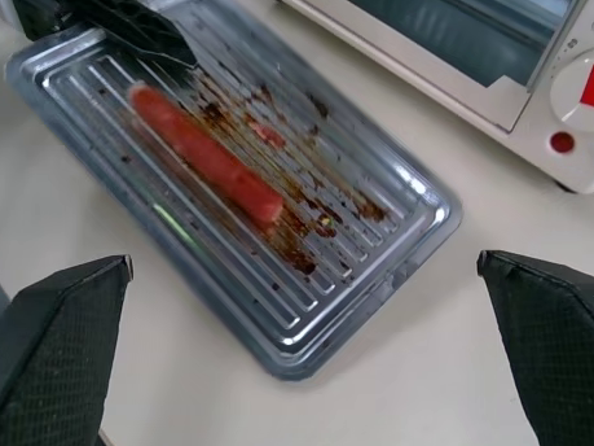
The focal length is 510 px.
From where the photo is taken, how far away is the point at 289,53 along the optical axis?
0.37 meters

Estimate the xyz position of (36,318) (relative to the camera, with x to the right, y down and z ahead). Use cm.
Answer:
(-3.6, 1.3, 6.9)

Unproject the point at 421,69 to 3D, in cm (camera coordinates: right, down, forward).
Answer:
(8.4, -10.4, 34.9)

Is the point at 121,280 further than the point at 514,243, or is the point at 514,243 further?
the point at 514,243

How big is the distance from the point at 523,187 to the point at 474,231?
0.06 metres

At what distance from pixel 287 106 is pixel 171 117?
80 mm

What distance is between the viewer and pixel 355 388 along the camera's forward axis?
0.25 metres

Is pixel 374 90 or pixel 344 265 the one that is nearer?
pixel 344 265

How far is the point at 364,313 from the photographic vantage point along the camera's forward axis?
265 millimetres

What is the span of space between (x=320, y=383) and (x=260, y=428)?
0.04 meters

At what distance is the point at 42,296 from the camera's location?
74 mm

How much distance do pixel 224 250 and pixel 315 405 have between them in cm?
9.0

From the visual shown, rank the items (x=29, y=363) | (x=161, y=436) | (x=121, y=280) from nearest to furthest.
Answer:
(x=29, y=363)
(x=121, y=280)
(x=161, y=436)

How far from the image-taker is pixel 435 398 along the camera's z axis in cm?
24.9

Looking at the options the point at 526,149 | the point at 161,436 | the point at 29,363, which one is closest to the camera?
the point at 29,363

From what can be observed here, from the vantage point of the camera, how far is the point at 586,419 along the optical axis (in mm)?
71

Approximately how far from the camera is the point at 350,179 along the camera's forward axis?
12.24 inches

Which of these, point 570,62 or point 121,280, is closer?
point 121,280

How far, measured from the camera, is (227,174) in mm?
288

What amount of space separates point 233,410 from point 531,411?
17.9cm

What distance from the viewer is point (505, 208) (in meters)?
0.34

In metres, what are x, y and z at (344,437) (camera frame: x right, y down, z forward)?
(0.022, 0.099, 0.235)
